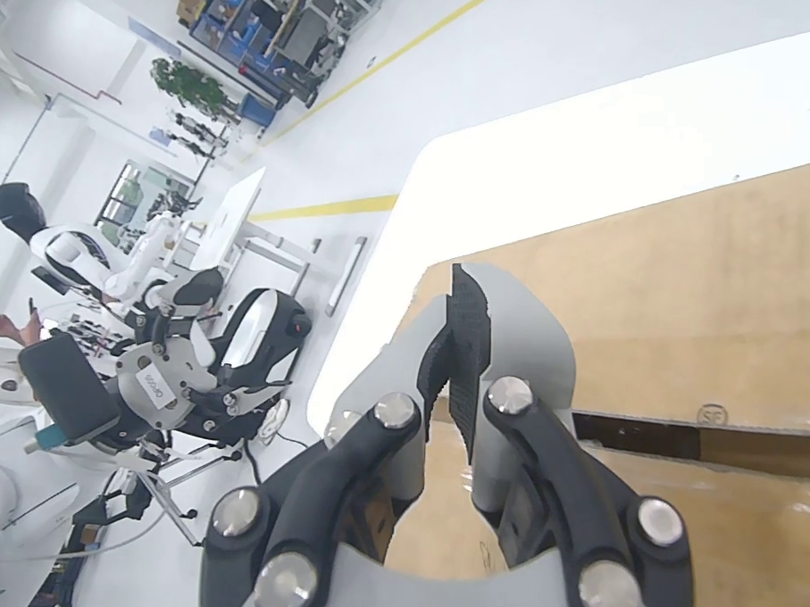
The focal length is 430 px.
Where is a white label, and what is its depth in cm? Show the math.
Position in the image: (155, 386)
Opposite edges: (144, 368), (167, 404)
Size in pixels = √((167 − 144)² + (404 − 368)²) = 43 px
Physical size ≈ 3.6 cm
Depth = focal length × physical size ÷ size in pixels = 430 × 3.6 ÷ 43 = 36.0 cm
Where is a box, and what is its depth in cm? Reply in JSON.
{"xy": [806, 351], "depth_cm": 14.1}
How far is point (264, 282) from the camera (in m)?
3.336
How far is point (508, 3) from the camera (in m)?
2.308
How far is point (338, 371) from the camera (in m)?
0.763
